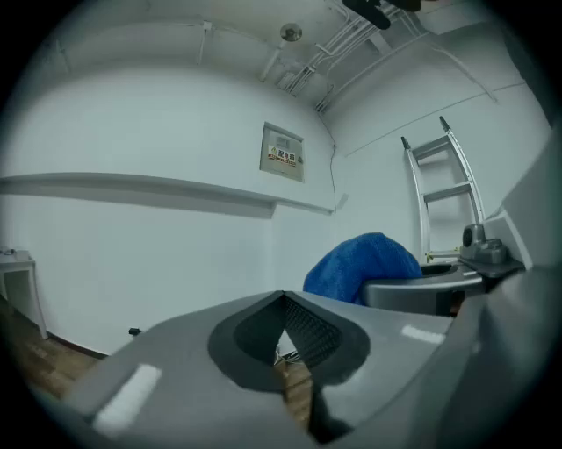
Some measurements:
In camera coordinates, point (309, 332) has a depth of 7.1 cm.
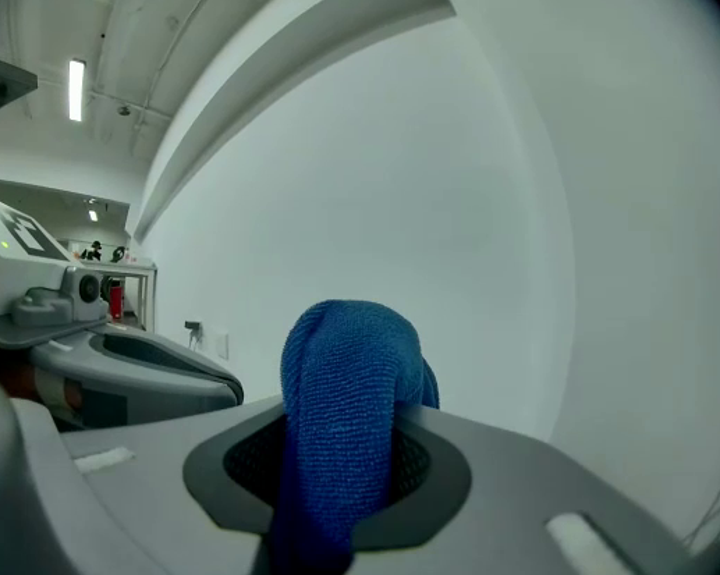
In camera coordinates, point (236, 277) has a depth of 64.9 cm.
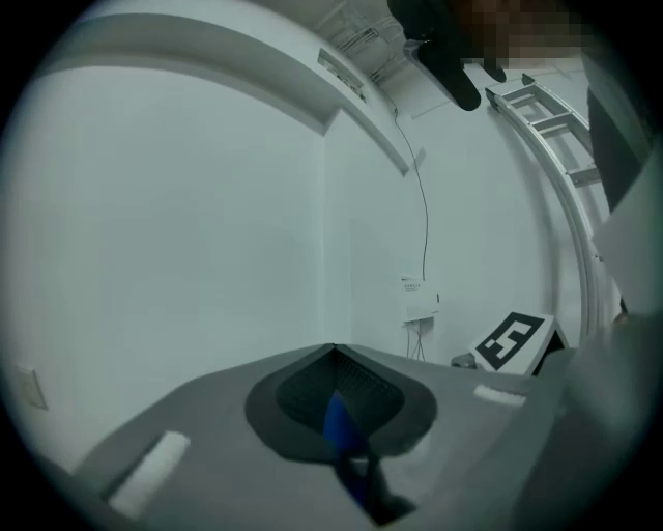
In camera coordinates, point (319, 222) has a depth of 53.3 cm.
